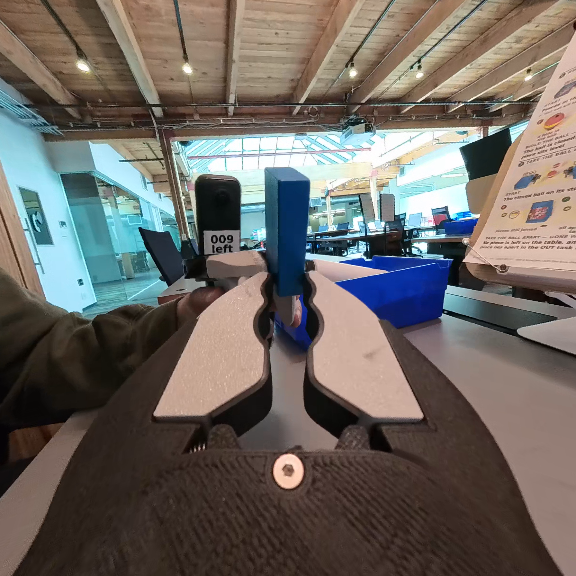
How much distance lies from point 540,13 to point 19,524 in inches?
226.44

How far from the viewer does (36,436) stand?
677 millimetres

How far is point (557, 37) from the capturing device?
3990 mm

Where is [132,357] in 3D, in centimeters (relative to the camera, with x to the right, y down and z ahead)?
(-17.8, 8.0, 29.8)

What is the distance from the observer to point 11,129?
3.574 m

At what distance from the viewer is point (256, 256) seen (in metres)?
0.156

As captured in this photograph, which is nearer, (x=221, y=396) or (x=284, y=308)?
(x=221, y=396)

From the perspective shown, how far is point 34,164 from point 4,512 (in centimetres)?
554.6

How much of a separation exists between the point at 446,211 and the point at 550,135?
4.338 metres

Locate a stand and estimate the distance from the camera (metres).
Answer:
(545,279), 0.272 metres

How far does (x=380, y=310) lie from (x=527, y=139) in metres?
0.302

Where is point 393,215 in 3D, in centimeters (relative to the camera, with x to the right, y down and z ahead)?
(130.1, -88.7, 317.8)

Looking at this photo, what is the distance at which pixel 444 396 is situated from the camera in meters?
0.068

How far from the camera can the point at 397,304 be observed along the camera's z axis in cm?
42.0

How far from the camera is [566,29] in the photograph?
3.903 m

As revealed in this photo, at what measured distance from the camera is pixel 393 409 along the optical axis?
0.065 metres

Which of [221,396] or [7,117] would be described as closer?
[221,396]

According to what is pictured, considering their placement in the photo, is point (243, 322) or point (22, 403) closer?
point (243, 322)
